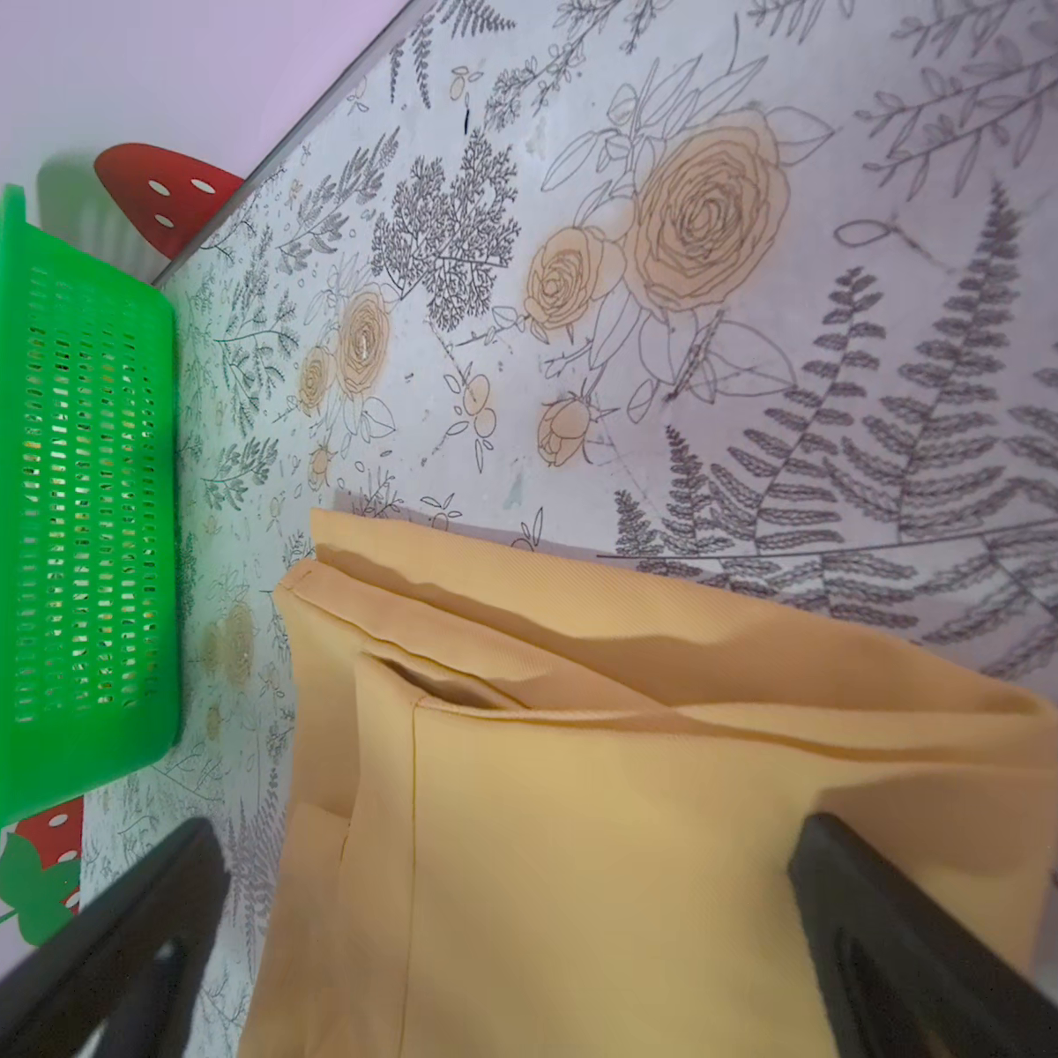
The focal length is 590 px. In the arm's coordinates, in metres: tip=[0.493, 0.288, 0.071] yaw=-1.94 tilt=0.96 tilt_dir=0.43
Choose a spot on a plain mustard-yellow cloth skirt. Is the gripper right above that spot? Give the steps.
Plain mustard-yellow cloth skirt: pixel (575, 736)
Going straight down, the gripper lands at: (650, 803)
Offset right in the image ≈ -0.018 m
Offset up in the image ≈ 0.010 m
Image right, in the arm's axes = (cos(yaw), sin(yaw)) = (cos(-1.94), sin(-1.94)) = (-0.361, -0.933)
Image up, in the arm's axes = (-sin(yaw), cos(yaw)) = (0.933, -0.361)
Move = offset right × image right + offset up × image up = -0.018 × (-0.361, -0.933) + 0.010 × (0.933, -0.361) = (0.016, 0.013) m
Goal = tip + move = (0.493, 0.288) + (0.016, 0.013) = (0.509, 0.301) m
Distance to move = √(0.016² + 0.013²) = 0.021 m
Lined up (within 0.02 m)? 0.021 ≥ 0.02, so no
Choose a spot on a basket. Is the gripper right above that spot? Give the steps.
Basket: pixel (63, 589)
Going straight down, the gripper lands at: (650, 803)
Offset right in the image ≈ -0.336 m
Offset up in the image ≈ 0.046 m
Image right, in the arm's axes = (cos(yaw), sin(yaw)) = (cos(-1.94), sin(-1.94)) = (-0.361, -0.933)
Image up, in the arm's axes = (-sin(yaw), cos(yaw)) = (0.933, -0.361)
Move = offset right × image right + offset up × image up = -0.336 × (-0.361, -0.933) + 0.046 × (0.933, -0.361) = (0.164, 0.297) m
Goal = tip + move = (0.493, 0.288) + (0.164, 0.297) = (0.657, 0.585) m
Distance to move = √(0.164² + 0.297²) = 0.339 m
Lined up (within 0.02 m)? 0.339 ≥ 0.02, so no
